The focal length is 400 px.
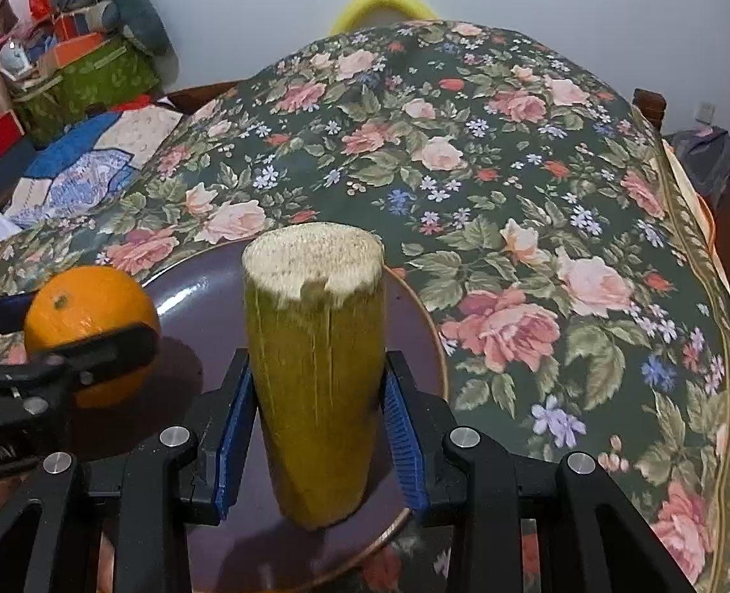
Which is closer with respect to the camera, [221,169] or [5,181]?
[221,169]

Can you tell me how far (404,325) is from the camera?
0.608ft

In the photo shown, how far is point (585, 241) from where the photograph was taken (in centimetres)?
24.1

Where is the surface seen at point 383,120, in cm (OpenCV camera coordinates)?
(2.1, -16.4, 34.7)

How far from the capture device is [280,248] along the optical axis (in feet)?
0.32

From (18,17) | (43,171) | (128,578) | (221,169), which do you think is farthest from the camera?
(18,17)

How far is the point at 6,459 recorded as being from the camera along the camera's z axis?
0.226ft

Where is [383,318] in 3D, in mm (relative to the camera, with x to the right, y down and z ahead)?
(5, 6, 99)

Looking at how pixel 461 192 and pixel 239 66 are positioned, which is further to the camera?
pixel 239 66

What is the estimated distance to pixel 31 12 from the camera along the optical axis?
987 millimetres

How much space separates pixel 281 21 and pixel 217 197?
3.974ft

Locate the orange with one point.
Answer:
(90, 316)

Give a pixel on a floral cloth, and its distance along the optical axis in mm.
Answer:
[520,201], 265 mm

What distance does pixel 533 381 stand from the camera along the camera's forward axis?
17.5 centimetres

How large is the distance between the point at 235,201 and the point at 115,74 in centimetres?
140.4

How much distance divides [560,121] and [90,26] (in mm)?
1640

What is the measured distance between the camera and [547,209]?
0.26 metres

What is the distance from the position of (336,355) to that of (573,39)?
1411 millimetres

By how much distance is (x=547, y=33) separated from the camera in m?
0.99
